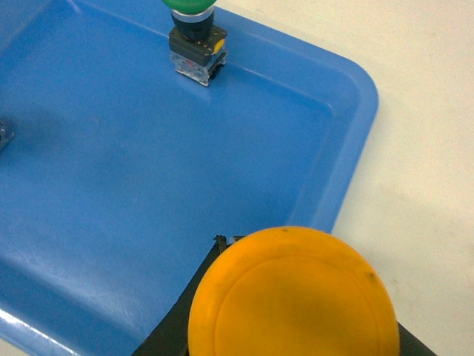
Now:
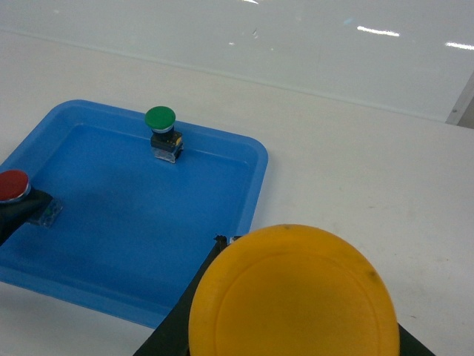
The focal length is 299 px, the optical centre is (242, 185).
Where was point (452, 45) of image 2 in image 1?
out of view
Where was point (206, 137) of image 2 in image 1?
[267, 47]
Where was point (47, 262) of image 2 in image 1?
out of view
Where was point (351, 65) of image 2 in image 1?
out of view
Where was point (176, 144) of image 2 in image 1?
[214, 53]
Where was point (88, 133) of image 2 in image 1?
[75, 13]
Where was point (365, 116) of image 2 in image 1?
out of view
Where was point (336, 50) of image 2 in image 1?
out of view
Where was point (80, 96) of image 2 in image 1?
out of view
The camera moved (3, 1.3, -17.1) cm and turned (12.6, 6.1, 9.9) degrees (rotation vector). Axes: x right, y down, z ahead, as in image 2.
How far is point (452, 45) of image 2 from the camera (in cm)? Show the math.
Match in image 1: out of view, so can't triangulate
Estimated depth ~ 45.4 cm
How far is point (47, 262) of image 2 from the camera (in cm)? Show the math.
Match in image 1: out of view, so can't triangulate
Estimated depth ~ 33.5 cm
